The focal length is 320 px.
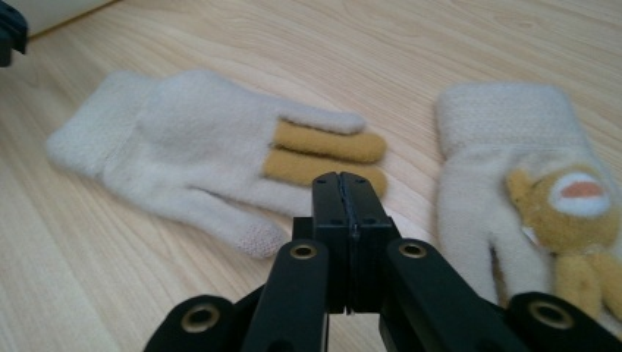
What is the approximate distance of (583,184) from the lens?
0.13 metres

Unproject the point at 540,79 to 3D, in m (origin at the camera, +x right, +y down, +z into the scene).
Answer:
(0.157, -0.066, 0.216)

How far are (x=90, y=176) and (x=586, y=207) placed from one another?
0.25 meters

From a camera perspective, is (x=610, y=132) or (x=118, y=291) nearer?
(x=118, y=291)

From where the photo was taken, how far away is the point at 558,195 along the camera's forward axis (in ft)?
0.44

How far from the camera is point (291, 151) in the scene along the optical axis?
0.18 m

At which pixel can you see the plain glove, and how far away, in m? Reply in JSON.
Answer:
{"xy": [182, 138], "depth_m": 0.176}

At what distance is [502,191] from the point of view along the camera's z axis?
155 mm

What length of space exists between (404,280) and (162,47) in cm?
27.3

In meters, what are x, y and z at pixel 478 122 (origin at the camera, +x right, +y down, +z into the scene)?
(0.092, -0.029, 0.174)

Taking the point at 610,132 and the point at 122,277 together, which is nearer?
the point at 122,277

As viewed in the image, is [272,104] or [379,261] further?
[272,104]

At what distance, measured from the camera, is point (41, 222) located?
0.579 ft

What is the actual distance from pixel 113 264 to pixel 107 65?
0.17 metres

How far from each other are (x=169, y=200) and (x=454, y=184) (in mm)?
148

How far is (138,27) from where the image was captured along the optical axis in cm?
27.8

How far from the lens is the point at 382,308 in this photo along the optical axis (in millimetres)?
75

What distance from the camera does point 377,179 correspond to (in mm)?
175
